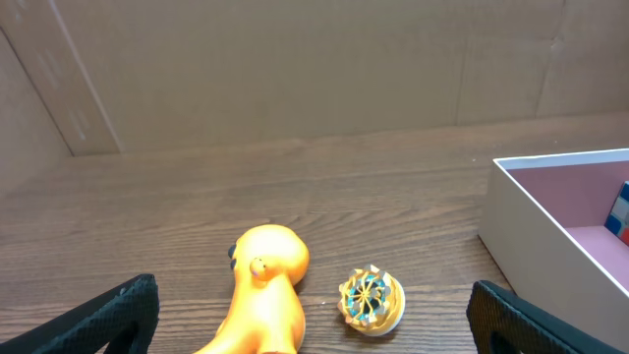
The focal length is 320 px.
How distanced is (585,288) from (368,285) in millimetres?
139

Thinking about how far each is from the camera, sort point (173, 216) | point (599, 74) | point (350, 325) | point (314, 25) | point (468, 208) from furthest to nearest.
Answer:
point (599, 74) > point (314, 25) > point (173, 216) > point (468, 208) > point (350, 325)

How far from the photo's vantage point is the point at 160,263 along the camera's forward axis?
0.35 m

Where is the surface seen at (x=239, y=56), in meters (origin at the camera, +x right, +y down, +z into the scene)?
(-0.130, -0.206, 0.540)

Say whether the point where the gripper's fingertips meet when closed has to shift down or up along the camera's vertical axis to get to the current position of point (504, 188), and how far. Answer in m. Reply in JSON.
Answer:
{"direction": "up", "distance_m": 0.025}

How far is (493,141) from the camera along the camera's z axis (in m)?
0.52

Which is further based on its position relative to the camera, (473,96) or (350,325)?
(473,96)

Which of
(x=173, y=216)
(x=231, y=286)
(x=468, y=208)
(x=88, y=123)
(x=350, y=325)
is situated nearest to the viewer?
(x=350, y=325)

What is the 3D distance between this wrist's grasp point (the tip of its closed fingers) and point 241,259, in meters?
0.18

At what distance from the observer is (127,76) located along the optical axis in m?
0.56

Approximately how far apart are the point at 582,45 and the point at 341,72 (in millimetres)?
399

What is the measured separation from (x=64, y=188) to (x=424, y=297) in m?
0.59

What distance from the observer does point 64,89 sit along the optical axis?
581 millimetres

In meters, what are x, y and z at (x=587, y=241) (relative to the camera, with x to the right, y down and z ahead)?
(0.271, 0.063, 0.315)

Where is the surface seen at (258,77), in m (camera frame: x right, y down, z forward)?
(-0.099, -0.176, 0.556)

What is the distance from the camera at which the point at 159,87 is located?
1.870 ft

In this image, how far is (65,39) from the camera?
1.759ft

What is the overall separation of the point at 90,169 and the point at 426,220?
1.951 feet

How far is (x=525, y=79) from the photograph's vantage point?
552 mm

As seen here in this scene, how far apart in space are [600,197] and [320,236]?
28.6 cm

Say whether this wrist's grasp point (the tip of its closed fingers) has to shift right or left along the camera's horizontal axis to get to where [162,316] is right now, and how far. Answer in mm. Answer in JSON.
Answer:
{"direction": "left", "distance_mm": 140}

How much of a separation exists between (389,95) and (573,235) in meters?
0.35

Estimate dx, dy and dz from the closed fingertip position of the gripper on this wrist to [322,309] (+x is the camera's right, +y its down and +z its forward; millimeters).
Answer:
(7, 82, 185)

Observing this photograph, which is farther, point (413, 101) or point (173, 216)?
point (413, 101)

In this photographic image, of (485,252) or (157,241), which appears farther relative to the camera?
(157,241)

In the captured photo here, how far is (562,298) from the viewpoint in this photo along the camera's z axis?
21.3 cm

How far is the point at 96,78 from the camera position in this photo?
1.860 feet
